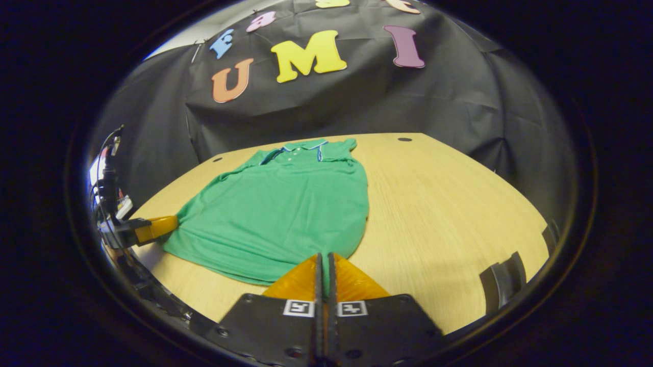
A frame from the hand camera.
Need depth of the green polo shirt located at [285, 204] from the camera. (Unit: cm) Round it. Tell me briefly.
About 26 cm from the camera.
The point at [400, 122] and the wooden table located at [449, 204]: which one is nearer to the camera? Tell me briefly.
The wooden table located at [449, 204], I think.
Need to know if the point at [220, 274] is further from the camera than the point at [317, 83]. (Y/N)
N.
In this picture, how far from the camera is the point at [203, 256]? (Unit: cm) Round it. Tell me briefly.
The depth is 16 cm.
